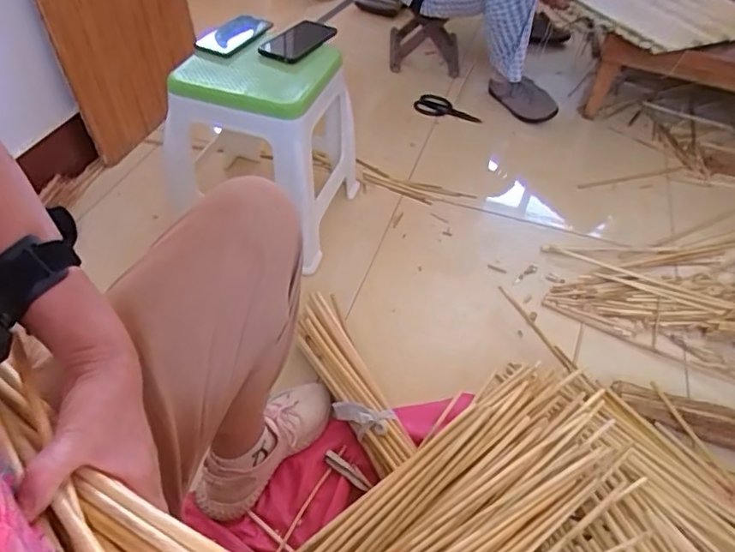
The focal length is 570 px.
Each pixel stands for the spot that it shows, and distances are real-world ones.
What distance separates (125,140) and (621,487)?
122.6cm

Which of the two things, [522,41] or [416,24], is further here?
[416,24]

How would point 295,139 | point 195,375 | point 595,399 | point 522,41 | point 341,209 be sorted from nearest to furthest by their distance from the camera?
point 195,375, point 595,399, point 295,139, point 341,209, point 522,41

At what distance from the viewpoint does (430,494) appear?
713mm

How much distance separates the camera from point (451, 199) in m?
1.329

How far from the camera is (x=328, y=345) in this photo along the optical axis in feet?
2.929

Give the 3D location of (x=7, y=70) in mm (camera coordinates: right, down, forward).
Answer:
(-727, -414, 1145)

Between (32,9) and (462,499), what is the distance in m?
1.120

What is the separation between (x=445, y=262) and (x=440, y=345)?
20.3 centimetres

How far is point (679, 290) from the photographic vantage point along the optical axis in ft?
3.713

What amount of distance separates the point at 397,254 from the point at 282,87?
409 millimetres

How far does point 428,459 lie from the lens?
2.441 ft

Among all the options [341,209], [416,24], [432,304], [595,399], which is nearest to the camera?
[595,399]

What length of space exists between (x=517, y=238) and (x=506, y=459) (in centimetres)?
60.5

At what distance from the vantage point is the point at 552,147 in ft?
5.077

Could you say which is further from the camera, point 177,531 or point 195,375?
point 195,375

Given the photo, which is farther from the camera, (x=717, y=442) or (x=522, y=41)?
(x=522, y=41)

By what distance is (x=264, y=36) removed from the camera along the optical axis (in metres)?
1.090

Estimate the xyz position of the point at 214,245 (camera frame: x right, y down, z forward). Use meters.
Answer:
(-0.130, -0.026, 0.484)

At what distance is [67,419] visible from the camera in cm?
35.0

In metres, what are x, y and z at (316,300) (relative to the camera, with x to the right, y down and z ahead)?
(-0.085, 0.041, 0.945)

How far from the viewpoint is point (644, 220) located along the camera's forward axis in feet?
4.569

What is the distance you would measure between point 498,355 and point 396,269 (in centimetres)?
28.0
